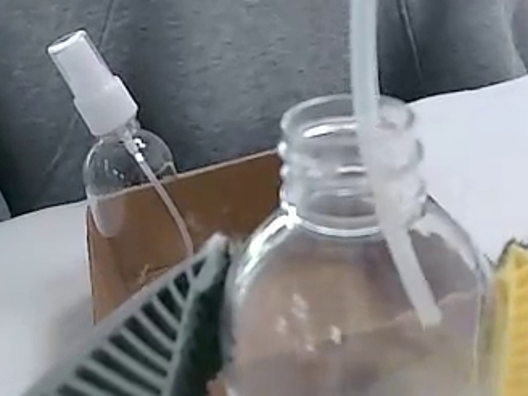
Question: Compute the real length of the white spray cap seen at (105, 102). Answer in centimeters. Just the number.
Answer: 4.6

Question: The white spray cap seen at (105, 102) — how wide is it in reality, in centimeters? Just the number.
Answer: 1.9

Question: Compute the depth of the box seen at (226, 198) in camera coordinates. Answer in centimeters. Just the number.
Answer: 40.2

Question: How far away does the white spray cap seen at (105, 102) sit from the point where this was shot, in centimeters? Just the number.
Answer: 32.3

